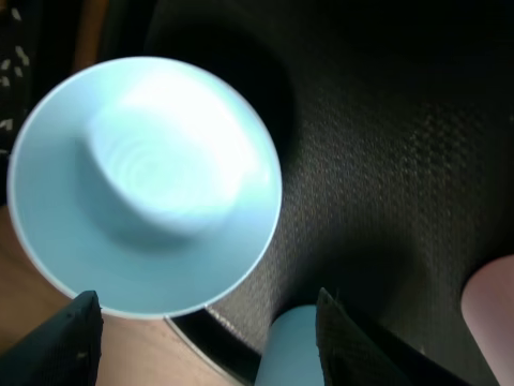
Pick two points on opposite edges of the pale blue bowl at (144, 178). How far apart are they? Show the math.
Physical size ~ 11.9 cm
Edges: (20, 133), (269, 241)
Size in pixels = sqrt((269 - 20)**2 + (241 - 133)**2) = 271 px
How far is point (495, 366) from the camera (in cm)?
15.3
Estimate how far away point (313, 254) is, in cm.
20.7
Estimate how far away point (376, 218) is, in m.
0.194
